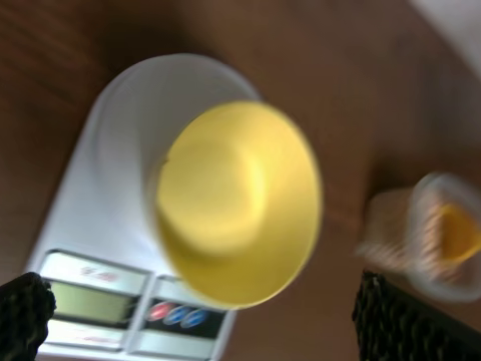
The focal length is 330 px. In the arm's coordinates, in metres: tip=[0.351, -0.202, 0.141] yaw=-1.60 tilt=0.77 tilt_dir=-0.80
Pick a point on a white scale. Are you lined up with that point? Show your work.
White scale: pixel (100, 159)
Spot straight below the gripper: (88, 245)
Gap right in the image ≈ 0.002 m
Gap up in the image ≈ 0.053 m
Image right, in the arm's axes = (cos(yaw), sin(yaw)) = (cos(-1.60), sin(-1.60)) = (-0.029, -1.000)
Image up, in the arm's axes = (-sin(yaw), cos(yaw)) = (1.000, -0.029)
Move = gap right × image right + gap up × image up = 0.002 × (-0.029, -1.000) + 0.053 × (1.000, -0.029) = (0.053, -0.004) m
Goal = tip + move = (0.351, -0.202) + (0.053, -0.004) = (0.404, -0.206) m
Length of the move = √(0.053² + (-0.004)²) = 0.053 m
Lined up (within 0.02 m)? 0.053 ≥ 0.02, so no
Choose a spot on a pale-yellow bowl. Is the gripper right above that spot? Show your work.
Pale-yellow bowl: pixel (241, 201)
Spot straight below the gripper: (88, 245)
Gap right in the image ≈ 0.099 m
Gap up in the image ≈ 0.028 m
Image right, in the arm's axes = (cos(yaw), sin(yaw)) = (cos(-1.60), sin(-1.60)) = (-0.029, -1.000)
Image up, in the arm's axes = (-sin(yaw), cos(yaw)) = (1.000, -0.029)
Move = gap right × image right + gap up × image up = 0.099 × (-0.029, -1.000) + 0.028 × (1.000, -0.029) = (0.025, -0.100) m
Goal = tip + move = (0.351, -0.202) + (0.025, -0.100) = (0.376, -0.302) m
Length of the move = √(0.025² + (-0.100)²) = 0.103 m
Lined up (within 0.02 m)? 0.103 ≥ 0.02, so no
